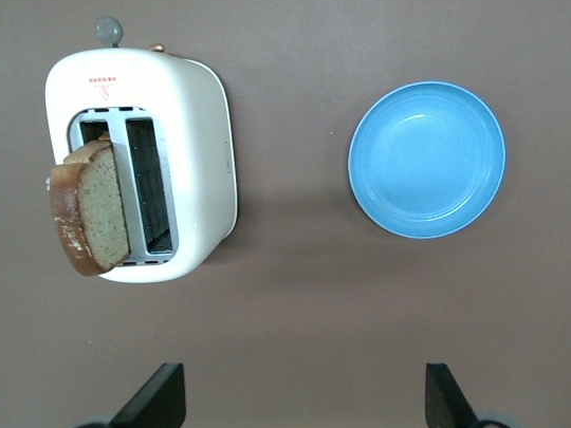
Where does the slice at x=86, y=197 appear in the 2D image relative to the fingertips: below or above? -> In the 2D image, the slice at x=86, y=197 is above the fingertips.
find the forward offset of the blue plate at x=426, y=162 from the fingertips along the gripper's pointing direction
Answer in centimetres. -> 37.9 cm ahead.
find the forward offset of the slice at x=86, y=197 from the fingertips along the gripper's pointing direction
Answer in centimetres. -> 16.6 cm ahead.
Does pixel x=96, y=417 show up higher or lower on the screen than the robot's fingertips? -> In the camera image, pixel x=96, y=417 appears lower than the robot's fingertips.
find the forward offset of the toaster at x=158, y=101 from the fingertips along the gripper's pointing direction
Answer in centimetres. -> 21.1 cm ahead.
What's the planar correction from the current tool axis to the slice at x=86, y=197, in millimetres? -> Shift 186 mm left and 64 mm up.
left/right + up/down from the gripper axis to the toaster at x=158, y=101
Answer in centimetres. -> Move 14.5 cm left and 14.6 cm up.
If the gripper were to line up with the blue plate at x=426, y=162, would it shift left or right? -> I'm going with right.
